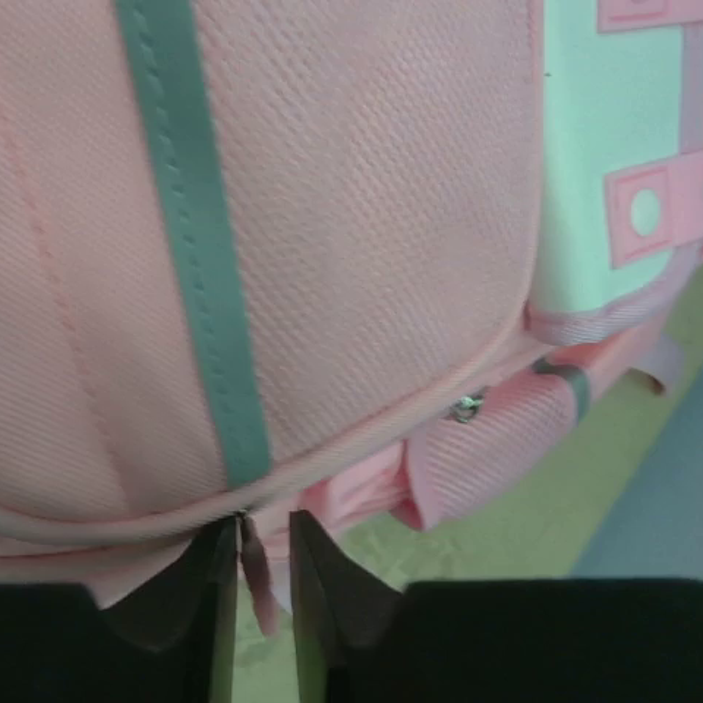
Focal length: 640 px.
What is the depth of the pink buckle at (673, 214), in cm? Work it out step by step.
Real size ≈ 2.5 cm
Edges: (660, 161), (681, 245)
Size in pixels = √((681 − 660)² + (245 − 161)²) = 87 px
Depth = focal length × real size ÷ size in pixels = 640 × 2.5 ÷ 87 = 18.4 cm
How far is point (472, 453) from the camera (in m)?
0.186
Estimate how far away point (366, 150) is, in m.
0.115
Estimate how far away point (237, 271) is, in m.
0.112
